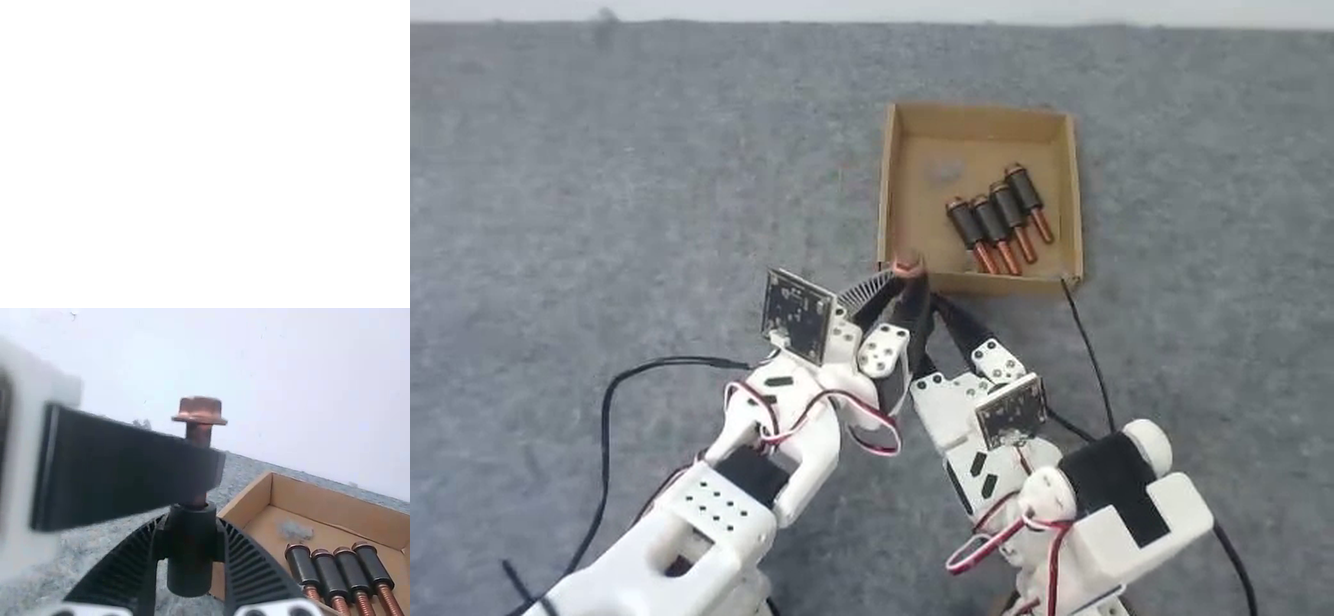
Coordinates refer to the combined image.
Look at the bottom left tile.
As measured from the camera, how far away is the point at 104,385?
21.92 inches

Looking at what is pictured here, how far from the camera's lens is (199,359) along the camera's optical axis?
0.459 m

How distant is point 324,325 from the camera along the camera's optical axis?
0.372 metres

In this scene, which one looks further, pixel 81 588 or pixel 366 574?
pixel 366 574

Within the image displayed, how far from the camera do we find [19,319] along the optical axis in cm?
59.9

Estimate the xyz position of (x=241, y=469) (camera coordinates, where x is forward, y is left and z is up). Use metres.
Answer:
(0.421, -0.043, -0.009)

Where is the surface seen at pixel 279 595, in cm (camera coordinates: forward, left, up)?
(7.9, -1.8, -3.6)

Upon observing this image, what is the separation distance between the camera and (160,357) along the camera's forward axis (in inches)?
19.12

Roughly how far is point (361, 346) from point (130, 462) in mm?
389

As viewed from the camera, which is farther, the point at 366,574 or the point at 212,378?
the point at 212,378

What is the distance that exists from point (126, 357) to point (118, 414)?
0.359ft

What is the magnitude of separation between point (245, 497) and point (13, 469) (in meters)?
0.224

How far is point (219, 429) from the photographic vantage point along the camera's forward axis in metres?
0.481

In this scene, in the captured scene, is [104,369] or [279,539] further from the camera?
[104,369]

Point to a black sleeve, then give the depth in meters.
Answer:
(190, 554), 0.109 meters

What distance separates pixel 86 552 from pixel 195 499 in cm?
16.0

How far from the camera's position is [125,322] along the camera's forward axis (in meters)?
0.494

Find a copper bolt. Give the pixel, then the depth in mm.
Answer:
[199,414], 100 mm

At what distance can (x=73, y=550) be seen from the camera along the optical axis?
225 millimetres
